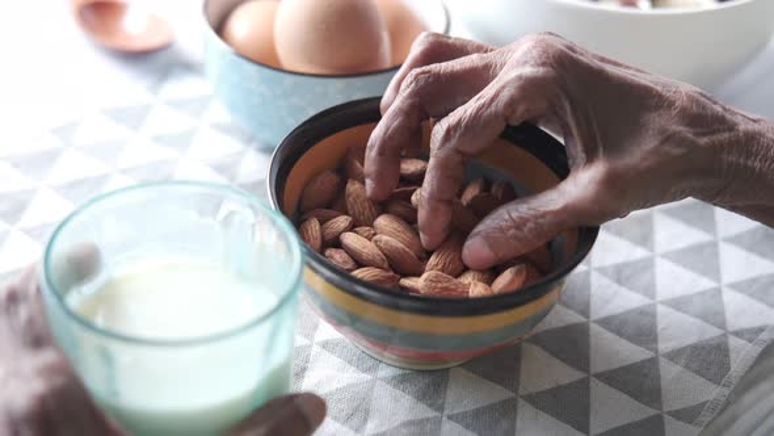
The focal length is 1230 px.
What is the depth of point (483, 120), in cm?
45.3
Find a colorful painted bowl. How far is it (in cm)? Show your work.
Pixel: (406, 311)
Edges: (269, 175), (547, 311)
Apparent size = √((547 - 269)² + (311 - 175)²) = 309 px
True size ≈ 10.9 cm
Distance = focal length · true size / apparent size = 1230 · 10.9 / 309 = 43.4 cm
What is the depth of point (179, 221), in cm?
40.5
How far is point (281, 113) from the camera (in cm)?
56.1
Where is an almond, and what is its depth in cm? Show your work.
Pixel: (364, 251)
Edges: (341, 235), (388, 268)
Apparent size = √((388 - 341)² + (268 - 235)²) = 57 px
True size ≈ 2.2 cm
Distance = focal length · true size / apparent size = 1230 · 2.2 / 57 = 47.5 cm
